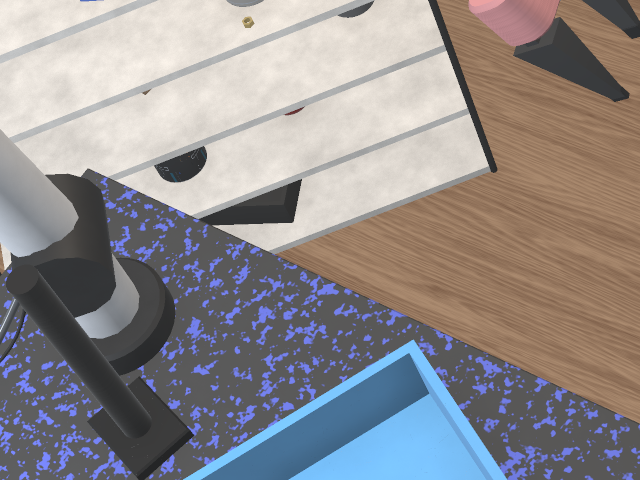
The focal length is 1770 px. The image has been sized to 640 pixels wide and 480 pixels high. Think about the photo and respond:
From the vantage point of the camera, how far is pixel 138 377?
1647 mm

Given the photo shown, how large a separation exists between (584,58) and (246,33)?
80.1 centimetres

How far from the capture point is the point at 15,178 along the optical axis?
1483 millimetres

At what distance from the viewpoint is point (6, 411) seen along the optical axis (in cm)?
168.9

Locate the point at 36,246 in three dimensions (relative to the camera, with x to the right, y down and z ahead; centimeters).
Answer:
(-24.6, 0.6, 153.6)

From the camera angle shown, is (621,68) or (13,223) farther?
(621,68)

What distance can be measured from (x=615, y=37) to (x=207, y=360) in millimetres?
1140

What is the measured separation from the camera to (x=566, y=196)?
244.4 centimetres

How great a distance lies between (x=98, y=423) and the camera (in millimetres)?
1631

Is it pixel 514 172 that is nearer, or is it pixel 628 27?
pixel 628 27

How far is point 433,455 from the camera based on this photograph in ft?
5.000

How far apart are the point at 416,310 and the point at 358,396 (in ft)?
2.967

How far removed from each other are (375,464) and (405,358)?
0.332 feet

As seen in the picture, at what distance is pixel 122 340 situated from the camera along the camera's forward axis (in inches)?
64.99

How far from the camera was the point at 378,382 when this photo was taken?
1.513 metres

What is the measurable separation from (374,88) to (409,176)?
14.7cm

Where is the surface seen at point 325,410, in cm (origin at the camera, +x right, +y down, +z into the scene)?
(0.5, 14.5, 150.6)

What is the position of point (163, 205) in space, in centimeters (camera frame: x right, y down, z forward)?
(-15.7, -3.5, 177.5)

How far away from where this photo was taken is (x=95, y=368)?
151.6 centimetres

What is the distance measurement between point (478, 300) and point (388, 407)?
0.862m

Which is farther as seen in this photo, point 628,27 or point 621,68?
point 621,68
